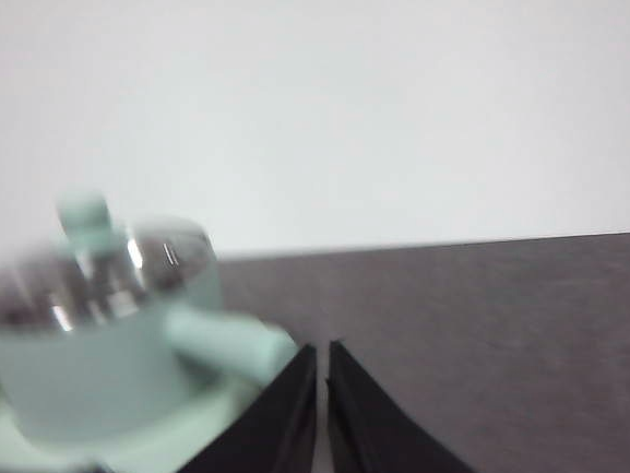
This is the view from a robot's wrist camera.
point (164,409) depth value = 0.318 m.
viewer distance to point (260,457) = 0.074 m.
distance from camera to point (150,166) = 0.753 m.
point (530,92) z-depth = 0.655 m.
point (51,363) distance from viewpoint = 0.289 m.
